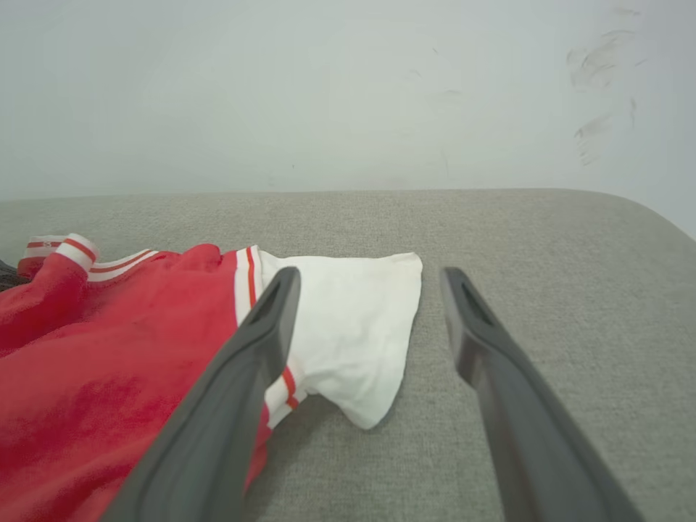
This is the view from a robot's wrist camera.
estimated depth of the point at (326, 400):
18.4 cm.
closer one (the point at (197, 249), the point at (389, 361)):
The point at (389, 361).
the point at (236, 63) camera range:
47.2 cm.
the point at (190, 29) depth estimate:
45.1 cm.
